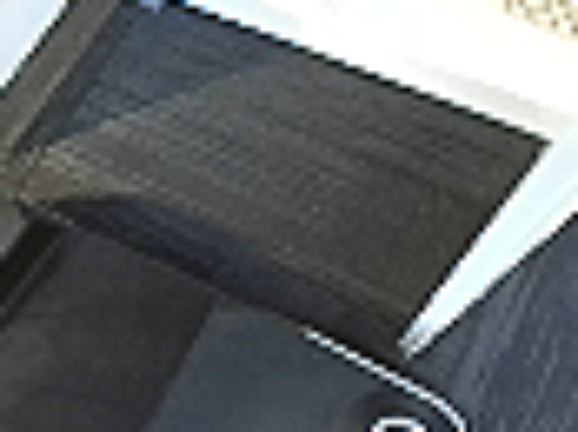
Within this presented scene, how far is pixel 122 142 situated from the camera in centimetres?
83.0

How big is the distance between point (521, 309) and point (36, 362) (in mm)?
556

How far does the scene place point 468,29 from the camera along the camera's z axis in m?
0.764

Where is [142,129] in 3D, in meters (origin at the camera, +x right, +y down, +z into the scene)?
(-0.212, -0.125, 0.835)

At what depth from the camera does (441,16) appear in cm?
77.3

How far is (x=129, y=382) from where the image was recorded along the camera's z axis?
474 millimetres

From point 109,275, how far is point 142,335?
0.070 meters

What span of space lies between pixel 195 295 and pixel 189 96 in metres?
0.417

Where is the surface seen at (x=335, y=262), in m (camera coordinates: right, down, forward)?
(0.059, 0.061, 0.751)

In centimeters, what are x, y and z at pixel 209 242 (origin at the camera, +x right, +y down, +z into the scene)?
(-10.7, 3.6, 76.8)

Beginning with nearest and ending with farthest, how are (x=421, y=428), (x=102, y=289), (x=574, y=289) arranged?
(x=421, y=428)
(x=102, y=289)
(x=574, y=289)

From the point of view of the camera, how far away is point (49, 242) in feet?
1.748

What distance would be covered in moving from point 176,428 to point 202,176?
0.437m

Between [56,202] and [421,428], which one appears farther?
[56,202]

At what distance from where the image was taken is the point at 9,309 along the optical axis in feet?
1.648

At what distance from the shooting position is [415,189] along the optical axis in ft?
2.558

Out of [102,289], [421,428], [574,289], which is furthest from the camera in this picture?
[574,289]

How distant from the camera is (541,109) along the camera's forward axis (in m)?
0.745

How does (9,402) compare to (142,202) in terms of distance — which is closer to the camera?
(9,402)

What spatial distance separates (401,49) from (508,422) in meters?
0.477

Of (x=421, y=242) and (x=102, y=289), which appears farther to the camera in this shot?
(x=421, y=242)

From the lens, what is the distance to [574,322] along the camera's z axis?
0.713m

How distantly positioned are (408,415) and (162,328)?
0.218 m
